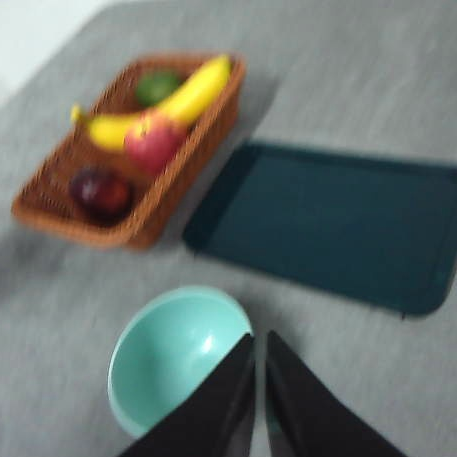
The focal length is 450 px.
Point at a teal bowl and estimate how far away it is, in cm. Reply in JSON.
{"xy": [182, 334], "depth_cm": 40.2}
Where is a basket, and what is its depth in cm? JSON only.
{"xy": [44, 205], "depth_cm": 53.5}
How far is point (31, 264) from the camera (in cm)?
54.2
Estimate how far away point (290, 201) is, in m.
0.467
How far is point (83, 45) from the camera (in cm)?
83.7
